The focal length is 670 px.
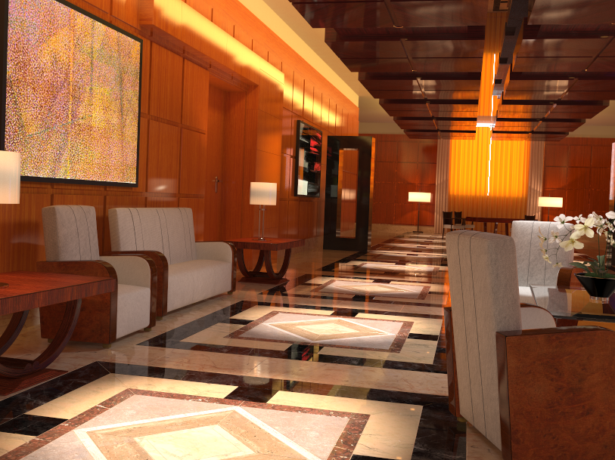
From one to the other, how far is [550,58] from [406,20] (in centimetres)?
291

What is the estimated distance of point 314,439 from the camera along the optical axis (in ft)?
9.96

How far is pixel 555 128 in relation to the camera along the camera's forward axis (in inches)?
712

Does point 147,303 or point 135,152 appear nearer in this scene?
point 147,303

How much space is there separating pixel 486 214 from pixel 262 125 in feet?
54.6

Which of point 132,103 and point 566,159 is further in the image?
point 566,159

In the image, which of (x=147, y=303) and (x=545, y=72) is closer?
(x=147, y=303)

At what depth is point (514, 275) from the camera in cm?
273

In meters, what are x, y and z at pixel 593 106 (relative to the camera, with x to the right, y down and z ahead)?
(6.00, -2.60, 13.90)

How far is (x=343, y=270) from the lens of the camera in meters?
10.4

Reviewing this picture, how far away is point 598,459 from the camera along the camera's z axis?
2.71 metres

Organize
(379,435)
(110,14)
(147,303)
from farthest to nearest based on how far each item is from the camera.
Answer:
1. (110,14)
2. (147,303)
3. (379,435)

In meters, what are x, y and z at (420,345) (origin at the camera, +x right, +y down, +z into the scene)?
(0.86, 0.88, 5.11)

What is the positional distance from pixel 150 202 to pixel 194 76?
181 cm

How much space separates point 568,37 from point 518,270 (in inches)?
159

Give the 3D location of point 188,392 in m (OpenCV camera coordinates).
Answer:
(-0.65, 0.89, 3.68)

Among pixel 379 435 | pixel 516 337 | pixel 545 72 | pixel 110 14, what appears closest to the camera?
pixel 516 337

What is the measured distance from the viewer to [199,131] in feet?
27.0

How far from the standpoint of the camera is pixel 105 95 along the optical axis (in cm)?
597

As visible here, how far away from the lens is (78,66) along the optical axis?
5544 mm

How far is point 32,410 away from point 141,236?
2.98 m

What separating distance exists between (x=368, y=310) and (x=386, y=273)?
11.7 feet

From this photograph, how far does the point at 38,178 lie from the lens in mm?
5107
